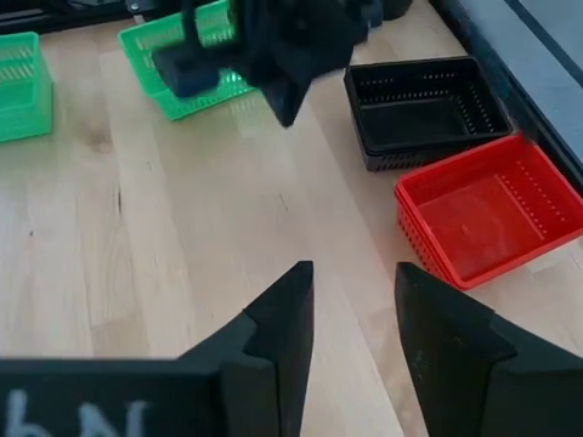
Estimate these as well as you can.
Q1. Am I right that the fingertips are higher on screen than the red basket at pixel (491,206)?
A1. no

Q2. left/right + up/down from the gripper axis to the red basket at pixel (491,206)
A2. 18.1 centimetres to the right, 8.2 centimetres down

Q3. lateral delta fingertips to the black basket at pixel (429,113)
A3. 13.2 centimetres to the right

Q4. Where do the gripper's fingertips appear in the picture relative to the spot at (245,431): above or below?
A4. above

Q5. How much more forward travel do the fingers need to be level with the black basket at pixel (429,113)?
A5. 40.3 centimetres

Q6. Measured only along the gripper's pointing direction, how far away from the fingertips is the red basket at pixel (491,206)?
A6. 30.5 centimetres

